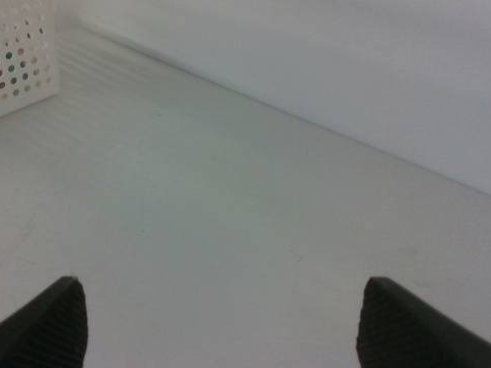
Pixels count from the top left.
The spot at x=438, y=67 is 0.11 metres above the tabletop.
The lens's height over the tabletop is 0.32 metres.
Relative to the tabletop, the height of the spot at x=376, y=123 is 0.03 metres.
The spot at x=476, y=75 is 0.12 metres above the tabletop.
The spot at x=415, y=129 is 0.04 metres above the tabletop.
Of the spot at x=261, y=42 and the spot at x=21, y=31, the spot at x=261, y=42 is lower.
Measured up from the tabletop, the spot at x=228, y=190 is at 0.00 metres.
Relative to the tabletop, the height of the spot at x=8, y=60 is 0.07 metres.
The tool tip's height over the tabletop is 0.22 metres.
